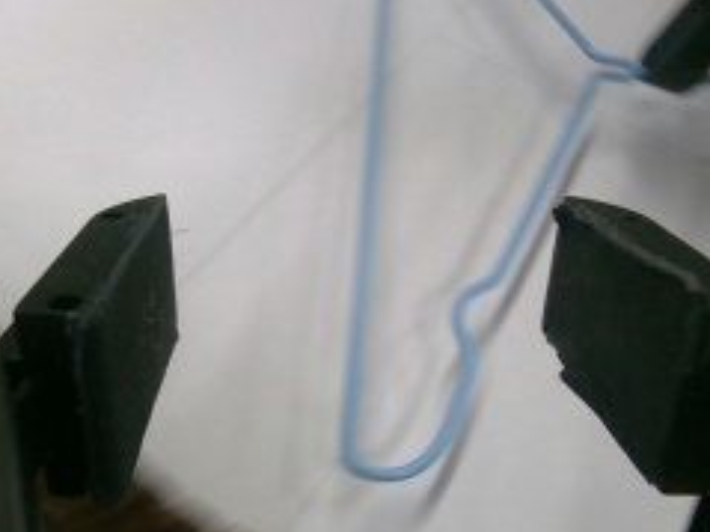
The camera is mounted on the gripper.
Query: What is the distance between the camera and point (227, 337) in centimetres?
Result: 24.4 cm
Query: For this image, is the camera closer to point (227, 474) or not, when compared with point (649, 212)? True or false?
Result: true
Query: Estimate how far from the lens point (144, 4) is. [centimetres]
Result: 36.3 cm
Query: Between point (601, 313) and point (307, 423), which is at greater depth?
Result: point (307, 423)
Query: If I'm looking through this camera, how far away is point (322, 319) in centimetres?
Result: 25.2 cm
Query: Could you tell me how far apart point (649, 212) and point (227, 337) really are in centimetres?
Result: 19.7 cm
